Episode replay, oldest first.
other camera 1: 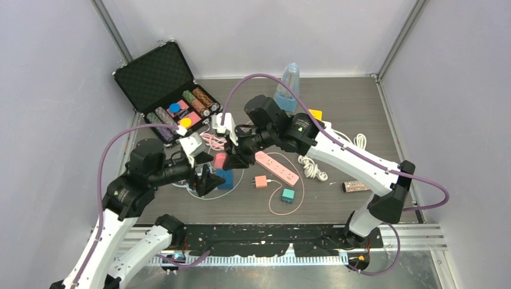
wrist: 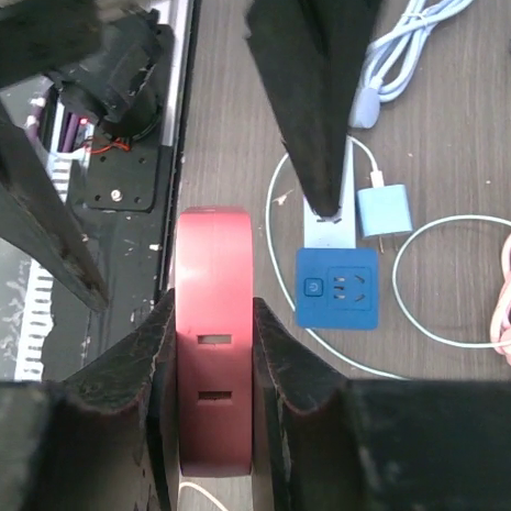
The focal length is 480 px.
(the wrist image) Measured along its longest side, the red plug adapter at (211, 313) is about 6.3 centimetres.
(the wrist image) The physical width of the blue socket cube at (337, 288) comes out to 5.6 centimetres.
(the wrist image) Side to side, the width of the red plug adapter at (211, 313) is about 1.7 centimetres.
